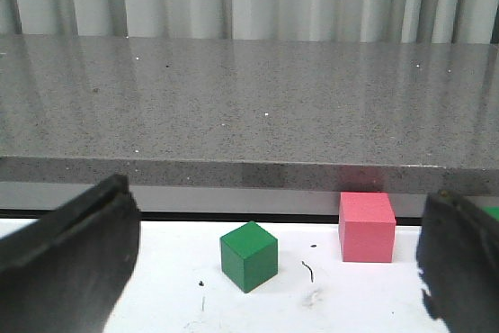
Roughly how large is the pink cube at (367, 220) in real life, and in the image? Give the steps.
Physical size ≈ 8.2 cm
Opposite edges: (367, 193), (367, 261)
Size in the image = 261 - 193 = 68 px
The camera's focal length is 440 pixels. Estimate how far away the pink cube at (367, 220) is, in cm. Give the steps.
Distance from the camera = focal length · physical size / size in the image = 440 · 8.2 / 68 = 53.1 cm
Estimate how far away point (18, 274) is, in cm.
6.5
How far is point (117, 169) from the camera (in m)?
0.58
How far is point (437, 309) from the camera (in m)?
0.10
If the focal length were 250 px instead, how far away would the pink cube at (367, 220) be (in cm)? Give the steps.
Distance from the camera = focal length · physical size / size in the image = 250 · 8.2 / 68 = 30.1 cm
